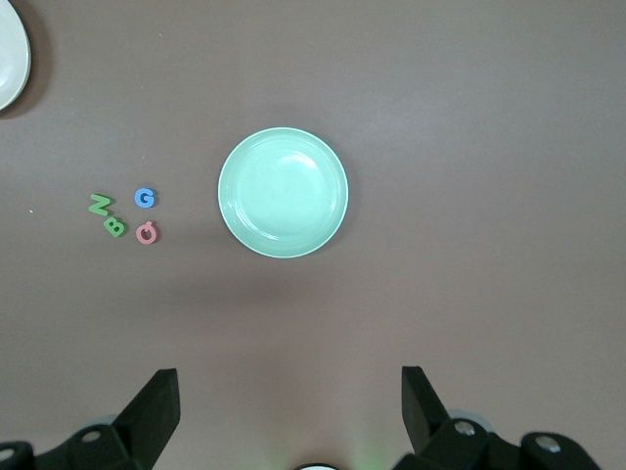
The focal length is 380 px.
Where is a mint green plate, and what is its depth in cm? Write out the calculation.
Position in the image: (284, 183)
Opposite edges: (283, 127), (283, 258)
Apparent size = 258 - 127 = 131 px
Real size ≈ 19.9 cm
Depth = focal length × real size / apparent size = 380 × 19.9 / 131 = 57.7 cm
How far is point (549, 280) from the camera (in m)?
0.616
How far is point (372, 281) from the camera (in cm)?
62.3
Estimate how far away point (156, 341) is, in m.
0.651
